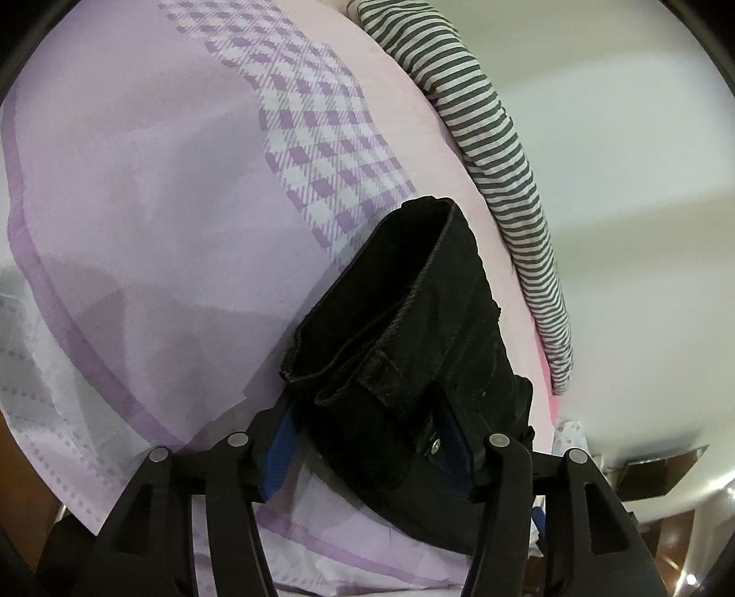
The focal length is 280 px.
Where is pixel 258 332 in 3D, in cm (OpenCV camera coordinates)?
(-4.7, 0.9, 11.3)

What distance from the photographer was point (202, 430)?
8.7 centimetres

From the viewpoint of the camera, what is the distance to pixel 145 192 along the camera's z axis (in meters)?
0.08

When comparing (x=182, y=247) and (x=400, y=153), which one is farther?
(x=400, y=153)

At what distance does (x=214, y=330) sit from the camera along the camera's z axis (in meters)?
0.10

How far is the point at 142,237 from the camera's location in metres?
0.08

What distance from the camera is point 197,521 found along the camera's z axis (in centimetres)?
7.0

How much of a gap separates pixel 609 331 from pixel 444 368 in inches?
32.00

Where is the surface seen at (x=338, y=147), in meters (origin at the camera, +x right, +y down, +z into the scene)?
(-0.020, -0.110, 0.167)

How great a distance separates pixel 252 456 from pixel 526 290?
53.6 centimetres

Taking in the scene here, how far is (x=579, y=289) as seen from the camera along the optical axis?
0.57 m

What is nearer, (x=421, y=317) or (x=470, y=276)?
(x=421, y=317)

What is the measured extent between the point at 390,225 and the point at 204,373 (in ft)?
0.43

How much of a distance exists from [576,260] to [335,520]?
27.51 inches

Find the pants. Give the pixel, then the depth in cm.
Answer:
(414, 331), 10.5 cm

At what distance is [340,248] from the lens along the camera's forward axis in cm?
15.6

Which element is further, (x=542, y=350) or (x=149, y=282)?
(x=542, y=350)

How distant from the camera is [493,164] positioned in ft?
1.08
